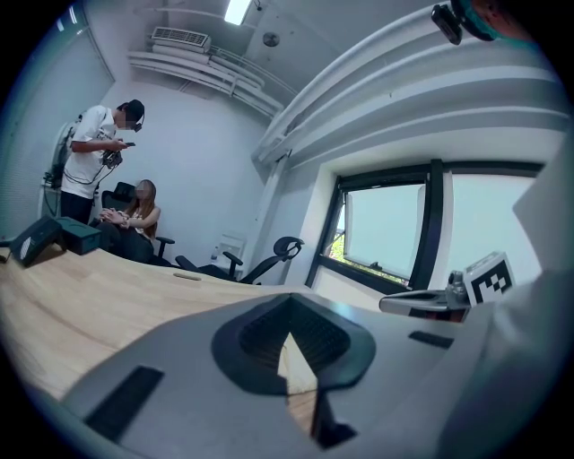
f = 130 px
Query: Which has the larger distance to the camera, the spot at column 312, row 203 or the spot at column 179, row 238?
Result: The spot at column 179, row 238.
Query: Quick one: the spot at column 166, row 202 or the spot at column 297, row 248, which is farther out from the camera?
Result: The spot at column 166, row 202.
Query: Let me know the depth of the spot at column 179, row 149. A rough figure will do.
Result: 1.4 m.
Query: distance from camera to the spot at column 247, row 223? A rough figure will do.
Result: 2.0 m.
